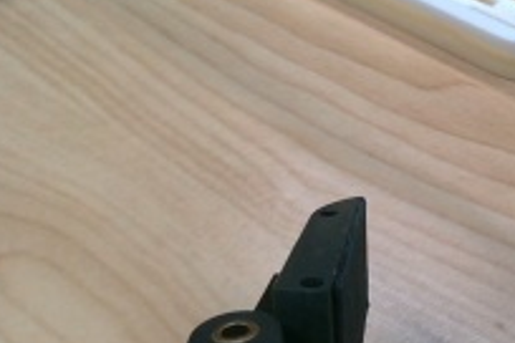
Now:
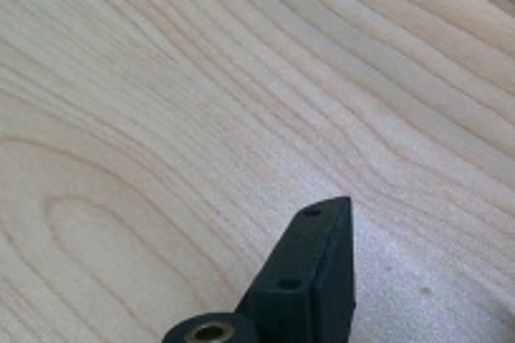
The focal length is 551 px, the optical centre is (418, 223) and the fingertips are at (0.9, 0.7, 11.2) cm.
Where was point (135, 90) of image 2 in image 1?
[72, 154]
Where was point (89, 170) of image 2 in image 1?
[31, 228]
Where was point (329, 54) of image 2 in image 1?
[246, 102]
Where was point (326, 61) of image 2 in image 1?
[243, 109]
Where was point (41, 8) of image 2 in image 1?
out of view
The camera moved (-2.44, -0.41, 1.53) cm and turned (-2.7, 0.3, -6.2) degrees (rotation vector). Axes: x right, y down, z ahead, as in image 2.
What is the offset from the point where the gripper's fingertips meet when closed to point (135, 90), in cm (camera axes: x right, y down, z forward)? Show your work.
Match in image 1: (72, 154)
Lens distortion: small
Corrected for the turn = (72, 154) rotated by (2.7, -0.3, 6.2) degrees = (76, 90)
Shift in x = 76 − 135 = -59 px
Pixels from centre = 76 − 418 = -342 px
Depth = (focal length × move right − pixels from centre × move ahead) ÷ shift = (551 × (-2.44) − (-342) × 1.53) ÷ (-59) = (-1344.44 − (-523.26)) ÷ (-59) = -821.18 ÷ (-59) = 13.9 cm
Right of the camera = (x − centre x) × depth ÷ focal length = (135 − 418) × 13.9 ÷ 551 = -7.1 cm
Down from the camera = (y − centre y) × depth ÷ focal length = (90 − 223) × 13.9 ÷ 551 = -3.4 cm
From the fingertips = (right, down, depth) − fingertips = (-7.1, -3.4, 13.9) − (0.9, 0.7, 11.2) = (-8.0, -4.1, 2.7) cm
Between the fingers? no
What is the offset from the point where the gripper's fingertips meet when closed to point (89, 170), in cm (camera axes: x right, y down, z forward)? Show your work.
Match in image 1: (31, 228)
Lens distortion: small
Corrected for the turn = (31, 228) rotated by (2.7, -0.3, 6.2) degrees = (29, 160)
Shift in x = 29 − 89 = -60 px
Pixels from centre = 29 − 418 = -389 px
Depth = (focal length × move right − pixels from centre × move ahead) ÷ shift = (551 × (-2.44) − (-389) × 1.53) ÷ (-60) = (-1344.44 − (-595.17)) ÷ (-60) = -749.27 ÷ (-60) = 12.5 cm
Right of the camera = (x − centre x) × depth ÷ focal length = (89 − 418) × 12.5 ÷ 551 = -7.5 cm
Down from the camera = (y − centre y) × depth ÷ focal length = (170 − 223) × 12.5 ÷ 551 = -1.2 cm
From the fingertips = (right, down, depth) − fingertips = (-7.5, -1.2, 12.5) − (0.9, 0.7, 11.2) = (-8.4, -1.9, 1.3) cm
Between the fingers? no
